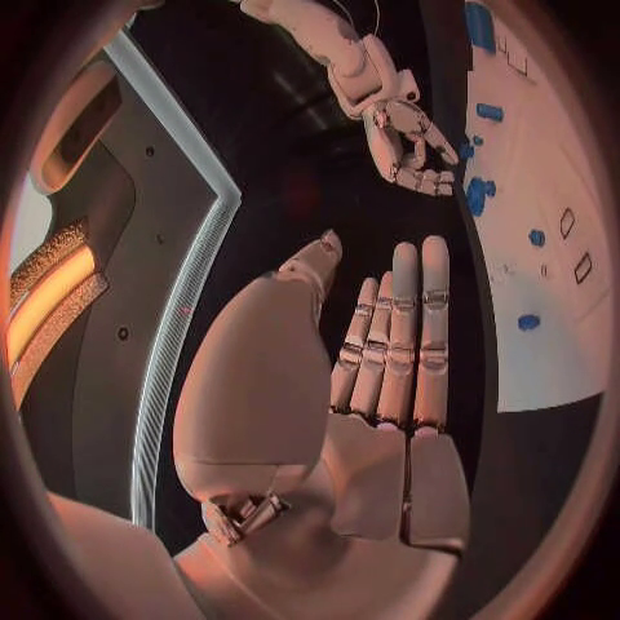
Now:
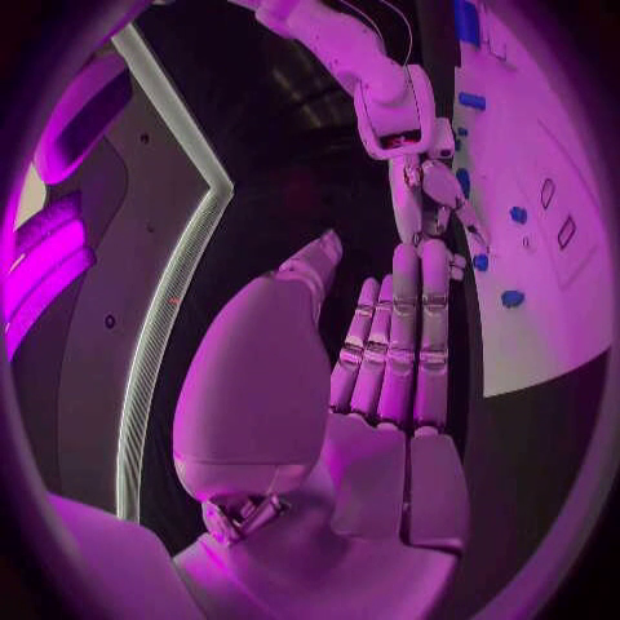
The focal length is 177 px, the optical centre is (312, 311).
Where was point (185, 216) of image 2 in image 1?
[194, 226]
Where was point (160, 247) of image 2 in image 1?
[170, 258]
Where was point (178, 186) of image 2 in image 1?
[186, 197]
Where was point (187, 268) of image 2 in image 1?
[198, 277]
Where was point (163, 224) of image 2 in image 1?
[172, 235]
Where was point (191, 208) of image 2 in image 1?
[200, 218]
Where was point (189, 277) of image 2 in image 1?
[200, 286]
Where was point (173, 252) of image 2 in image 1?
[183, 262]
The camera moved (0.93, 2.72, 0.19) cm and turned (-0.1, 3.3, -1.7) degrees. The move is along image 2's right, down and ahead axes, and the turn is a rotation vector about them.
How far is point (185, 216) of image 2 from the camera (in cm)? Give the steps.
In image 1: (194, 226)
Lens distortion: too large to triangulate
Depth ≈ 105.8 cm
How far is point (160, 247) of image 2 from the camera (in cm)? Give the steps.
In image 1: (170, 258)
Lens distortion: too large to triangulate
Depth ≈ 92.4 cm
